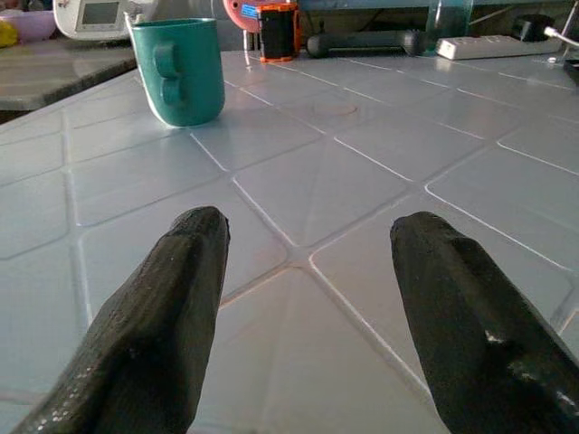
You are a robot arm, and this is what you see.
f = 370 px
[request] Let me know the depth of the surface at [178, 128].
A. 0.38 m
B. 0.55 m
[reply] A
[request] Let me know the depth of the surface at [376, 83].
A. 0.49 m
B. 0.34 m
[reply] A
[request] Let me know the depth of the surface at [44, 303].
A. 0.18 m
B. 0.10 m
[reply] A
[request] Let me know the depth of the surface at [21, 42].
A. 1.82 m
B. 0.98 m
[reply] B
